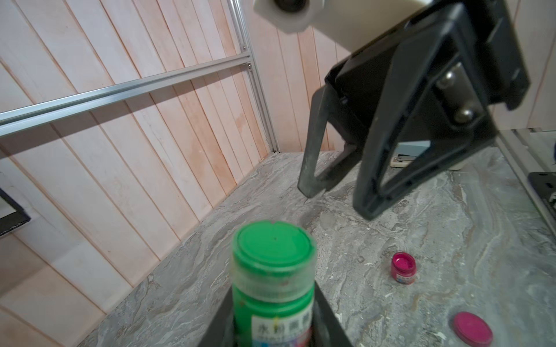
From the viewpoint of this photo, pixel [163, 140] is 51.6 centimeters away.
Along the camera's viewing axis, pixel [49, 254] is 35.9 centimeters out.
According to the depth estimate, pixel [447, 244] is 32.7 centimeters from the camera.
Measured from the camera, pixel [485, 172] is 42.8 centimeters away.
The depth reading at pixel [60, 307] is 37.2 centimeters.
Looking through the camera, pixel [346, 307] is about 29.5 centimeters away.
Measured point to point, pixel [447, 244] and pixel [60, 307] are 71.5 centimeters apart.
